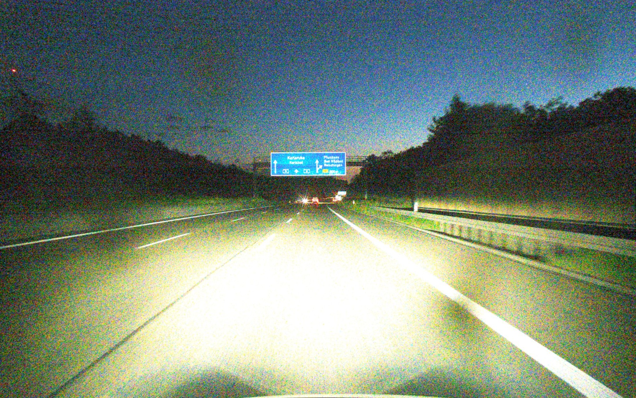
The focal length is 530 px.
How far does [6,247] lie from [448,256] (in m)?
12.6

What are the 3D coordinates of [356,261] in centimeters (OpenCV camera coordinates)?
(81, 154, 1311)

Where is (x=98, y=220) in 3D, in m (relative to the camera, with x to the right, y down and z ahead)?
(-10.34, 1.09, 24.65)

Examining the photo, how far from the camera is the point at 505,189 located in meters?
21.8

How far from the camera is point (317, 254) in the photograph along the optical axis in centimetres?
1472

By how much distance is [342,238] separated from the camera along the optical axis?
66.3ft

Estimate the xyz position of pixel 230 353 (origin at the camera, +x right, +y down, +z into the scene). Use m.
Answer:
(-0.91, 1.48, 5.28)

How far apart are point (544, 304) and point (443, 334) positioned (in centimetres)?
278

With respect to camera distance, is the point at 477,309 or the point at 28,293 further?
the point at 28,293

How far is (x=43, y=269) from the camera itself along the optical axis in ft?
36.0

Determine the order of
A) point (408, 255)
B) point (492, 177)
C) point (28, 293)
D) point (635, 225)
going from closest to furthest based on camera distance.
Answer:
point (28, 293)
point (635, 225)
point (408, 255)
point (492, 177)

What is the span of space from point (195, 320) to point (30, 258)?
8434mm

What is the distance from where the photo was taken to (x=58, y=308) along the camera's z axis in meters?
7.26

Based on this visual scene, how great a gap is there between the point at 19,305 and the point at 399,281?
625 cm

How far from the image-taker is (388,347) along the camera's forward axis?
18.3 feet

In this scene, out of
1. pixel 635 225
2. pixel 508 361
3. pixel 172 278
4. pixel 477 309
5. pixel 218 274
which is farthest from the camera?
pixel 635 225

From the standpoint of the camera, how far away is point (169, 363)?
4993 mm

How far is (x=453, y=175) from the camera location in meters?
29.7

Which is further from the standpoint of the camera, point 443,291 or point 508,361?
point 443,291

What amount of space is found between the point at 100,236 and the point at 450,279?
1436 cm

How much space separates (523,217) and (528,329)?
14393mm

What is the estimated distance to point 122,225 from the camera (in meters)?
27.2

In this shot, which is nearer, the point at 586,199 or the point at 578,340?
the point at 578,340
